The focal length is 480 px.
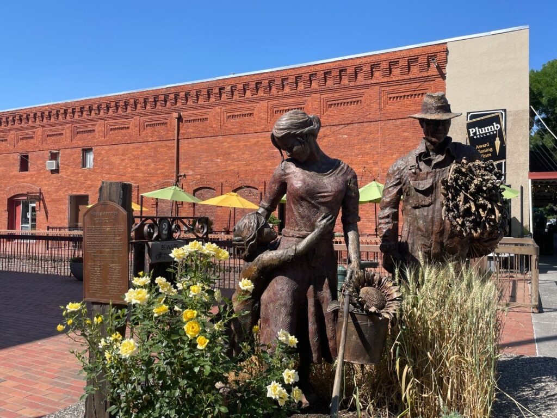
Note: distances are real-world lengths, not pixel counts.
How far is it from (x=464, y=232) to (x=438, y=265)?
44 centimetres

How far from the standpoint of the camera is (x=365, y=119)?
55.7 ft

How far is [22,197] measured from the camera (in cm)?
2483

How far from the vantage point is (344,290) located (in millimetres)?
2961

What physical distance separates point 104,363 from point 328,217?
166cm

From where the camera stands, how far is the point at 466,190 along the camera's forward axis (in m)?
3.32

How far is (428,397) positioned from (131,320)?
1.91 meters

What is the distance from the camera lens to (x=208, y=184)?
2016cm

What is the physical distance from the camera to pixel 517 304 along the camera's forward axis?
8172mm

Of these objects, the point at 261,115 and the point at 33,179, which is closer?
the point at 261,115

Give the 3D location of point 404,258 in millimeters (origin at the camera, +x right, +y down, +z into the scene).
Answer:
(1024, 405, 3867)

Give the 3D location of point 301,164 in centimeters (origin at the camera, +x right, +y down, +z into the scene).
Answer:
(16, -32, 347)

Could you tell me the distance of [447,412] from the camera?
2.96 m

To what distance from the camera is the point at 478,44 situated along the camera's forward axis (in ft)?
51.0

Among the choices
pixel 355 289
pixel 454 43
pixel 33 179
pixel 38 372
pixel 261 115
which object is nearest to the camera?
pixel 355 289

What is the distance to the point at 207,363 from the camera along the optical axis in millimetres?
2326

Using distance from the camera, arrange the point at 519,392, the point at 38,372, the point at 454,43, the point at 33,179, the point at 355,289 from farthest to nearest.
1. the point at 33,179
2. the point at 454,43
3. the point at 38,372
4. the point at 519,392
5. the point at 355,289

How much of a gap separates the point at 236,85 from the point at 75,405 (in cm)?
1667

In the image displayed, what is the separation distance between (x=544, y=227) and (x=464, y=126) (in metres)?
14.3

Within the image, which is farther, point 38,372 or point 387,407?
point 38,372

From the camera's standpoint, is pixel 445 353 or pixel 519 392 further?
pixel 519 392

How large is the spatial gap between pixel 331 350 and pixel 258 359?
52 cm

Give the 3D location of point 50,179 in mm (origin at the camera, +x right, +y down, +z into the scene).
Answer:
(-11459, -1492, 23938)
